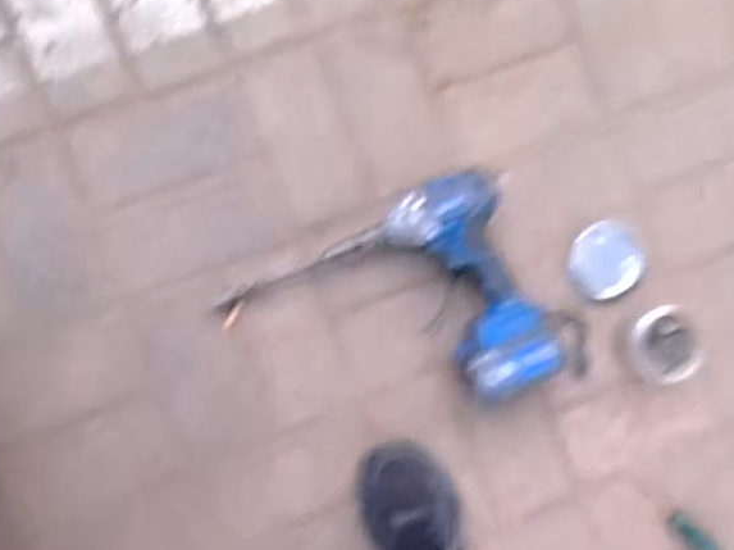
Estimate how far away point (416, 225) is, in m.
0.855
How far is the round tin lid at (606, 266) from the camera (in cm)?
95.6
